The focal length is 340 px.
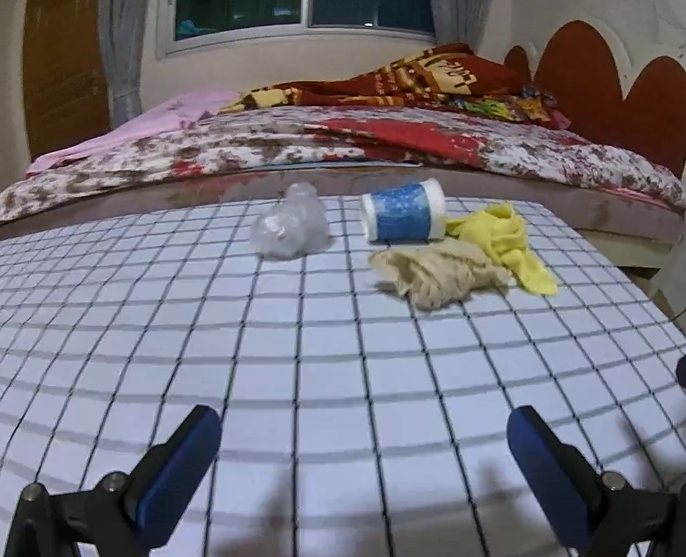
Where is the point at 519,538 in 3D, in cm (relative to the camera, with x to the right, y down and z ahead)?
(8.7, 12.7, 11.6)

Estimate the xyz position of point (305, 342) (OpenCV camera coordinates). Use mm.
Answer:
(-28, 47, 246)

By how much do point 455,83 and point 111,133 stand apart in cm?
132.9

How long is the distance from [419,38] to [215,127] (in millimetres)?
1727

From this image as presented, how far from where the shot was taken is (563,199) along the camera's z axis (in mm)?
592

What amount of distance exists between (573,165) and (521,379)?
0.601 metres

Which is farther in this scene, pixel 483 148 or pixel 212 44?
pixel 212 44

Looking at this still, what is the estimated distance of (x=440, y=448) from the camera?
6.66 inches

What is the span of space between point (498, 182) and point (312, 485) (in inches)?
22.95

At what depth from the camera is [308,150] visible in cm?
53.9

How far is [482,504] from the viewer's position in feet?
0.448

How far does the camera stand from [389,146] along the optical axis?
54.8cm

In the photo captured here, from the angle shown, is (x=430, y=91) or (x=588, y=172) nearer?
(x=588, y=172)

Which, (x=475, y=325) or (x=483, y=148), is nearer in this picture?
(x=475, y=325)

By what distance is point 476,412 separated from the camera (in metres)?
0.188

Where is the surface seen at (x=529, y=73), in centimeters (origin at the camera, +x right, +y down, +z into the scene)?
(94.5, -110.5, 136.5)

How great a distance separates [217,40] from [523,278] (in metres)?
2.047

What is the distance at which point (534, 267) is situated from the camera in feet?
0.996

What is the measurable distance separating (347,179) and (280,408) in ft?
1.419

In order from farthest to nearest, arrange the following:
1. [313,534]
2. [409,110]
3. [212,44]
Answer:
[212,44]
[409,110]
[313,534]

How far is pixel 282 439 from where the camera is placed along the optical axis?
0.177 meters

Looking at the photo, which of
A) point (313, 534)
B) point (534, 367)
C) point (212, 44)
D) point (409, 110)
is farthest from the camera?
point (212, 44)

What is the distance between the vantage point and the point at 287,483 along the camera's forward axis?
0.504ft
